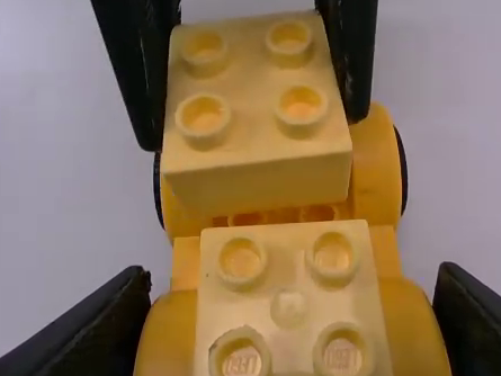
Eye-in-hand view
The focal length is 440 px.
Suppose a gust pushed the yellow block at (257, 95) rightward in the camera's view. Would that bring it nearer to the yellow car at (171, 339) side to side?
no
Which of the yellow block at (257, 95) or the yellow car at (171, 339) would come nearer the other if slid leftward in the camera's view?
the yellow block
